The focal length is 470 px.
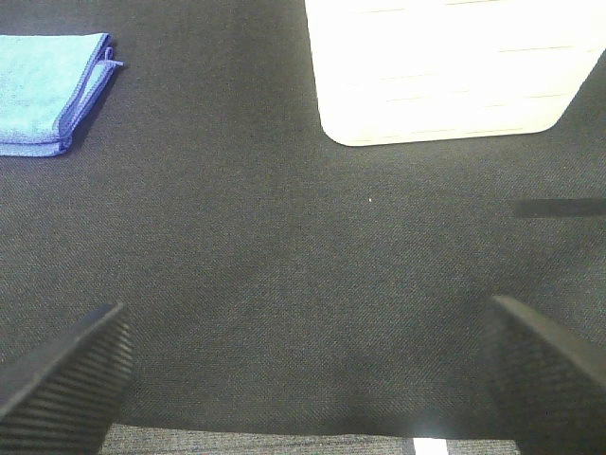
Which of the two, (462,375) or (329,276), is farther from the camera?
(329,276)

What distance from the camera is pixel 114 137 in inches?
18.16

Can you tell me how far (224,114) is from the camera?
475 millimetres

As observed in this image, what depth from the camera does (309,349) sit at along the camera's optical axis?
34.1cm

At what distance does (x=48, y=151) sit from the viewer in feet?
1.462

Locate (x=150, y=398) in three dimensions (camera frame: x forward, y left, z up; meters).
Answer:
(0.326, 0.104, -0.128)

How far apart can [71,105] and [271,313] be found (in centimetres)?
28.9

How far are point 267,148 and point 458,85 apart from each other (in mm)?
177

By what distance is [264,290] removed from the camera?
0.367 meters

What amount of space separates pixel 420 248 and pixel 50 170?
340 mm

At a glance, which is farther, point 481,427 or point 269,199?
point 269,199

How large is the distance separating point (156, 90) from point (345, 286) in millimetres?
292

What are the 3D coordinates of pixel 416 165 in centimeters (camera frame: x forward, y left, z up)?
(43.2, -10.3, 4.2)

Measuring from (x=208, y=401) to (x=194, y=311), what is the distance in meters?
0.067

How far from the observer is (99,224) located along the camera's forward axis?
1.330 ft

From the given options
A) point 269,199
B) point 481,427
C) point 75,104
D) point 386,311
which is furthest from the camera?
point 75,104

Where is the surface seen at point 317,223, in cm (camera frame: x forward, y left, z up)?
(40.0, -1.2, -1.0)

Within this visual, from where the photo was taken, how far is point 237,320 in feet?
1.163

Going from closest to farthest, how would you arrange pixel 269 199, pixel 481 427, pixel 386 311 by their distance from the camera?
pixel 481 427
pixel 386 311
pixel 269 199

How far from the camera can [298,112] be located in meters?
0.474

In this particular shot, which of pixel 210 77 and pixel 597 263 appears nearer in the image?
pixel 597 263

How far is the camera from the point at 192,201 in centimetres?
41.7

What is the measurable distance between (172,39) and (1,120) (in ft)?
0.653
